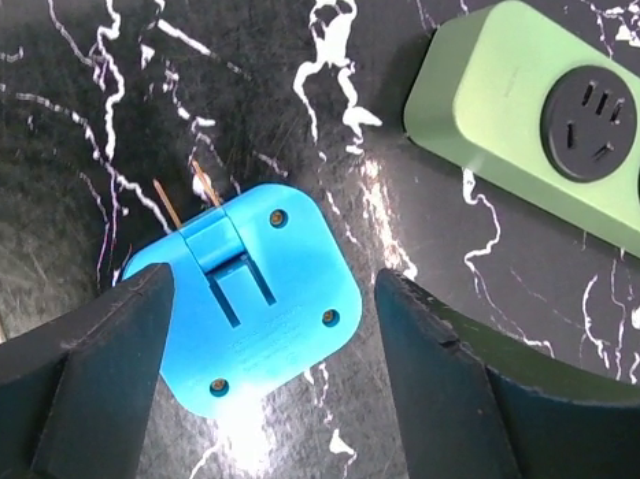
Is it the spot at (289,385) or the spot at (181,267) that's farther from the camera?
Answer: spot at (289,385)
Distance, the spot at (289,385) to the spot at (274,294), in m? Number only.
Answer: 0.042
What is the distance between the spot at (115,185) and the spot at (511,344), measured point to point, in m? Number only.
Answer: 0.117
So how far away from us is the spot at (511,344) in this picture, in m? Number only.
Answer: 0.097
